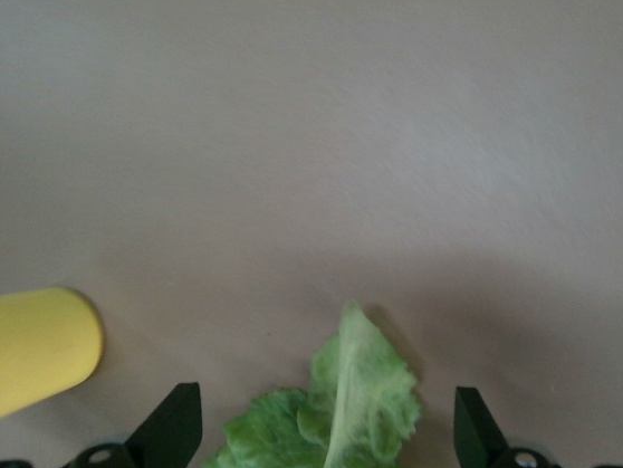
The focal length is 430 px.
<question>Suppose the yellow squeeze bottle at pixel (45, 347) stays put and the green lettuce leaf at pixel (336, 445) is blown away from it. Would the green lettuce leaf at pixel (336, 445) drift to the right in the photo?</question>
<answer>yes</answer>
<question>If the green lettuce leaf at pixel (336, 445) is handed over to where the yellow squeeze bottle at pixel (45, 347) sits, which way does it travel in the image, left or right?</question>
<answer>left</answer>
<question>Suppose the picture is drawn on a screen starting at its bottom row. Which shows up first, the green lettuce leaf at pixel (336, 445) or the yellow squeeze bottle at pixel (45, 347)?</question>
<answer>the green lettuce leaf</answer>
